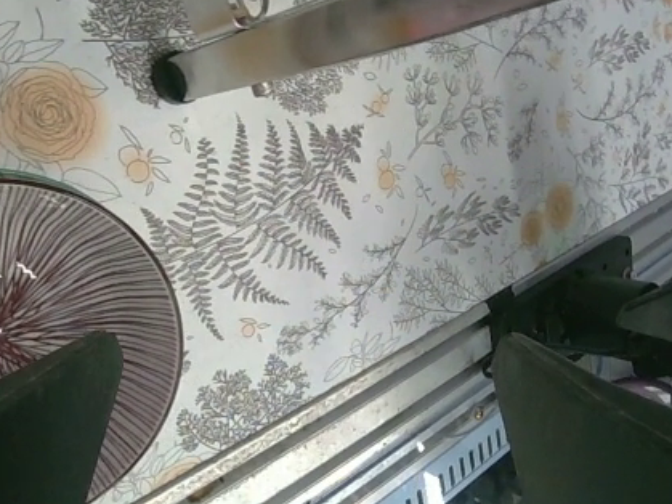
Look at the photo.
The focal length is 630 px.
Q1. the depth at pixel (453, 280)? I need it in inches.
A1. 17.0 in.

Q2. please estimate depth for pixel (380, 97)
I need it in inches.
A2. The camera is 14.6 in from pixel (380, 97).

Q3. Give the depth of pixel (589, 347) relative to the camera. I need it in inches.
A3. Approximately 19.0 in.

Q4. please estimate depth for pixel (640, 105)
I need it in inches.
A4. 22.8 in, roughly.

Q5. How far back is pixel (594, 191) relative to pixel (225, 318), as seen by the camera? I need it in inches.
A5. By about 8.8 in.

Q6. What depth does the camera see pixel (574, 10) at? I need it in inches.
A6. Around 19.4 in.

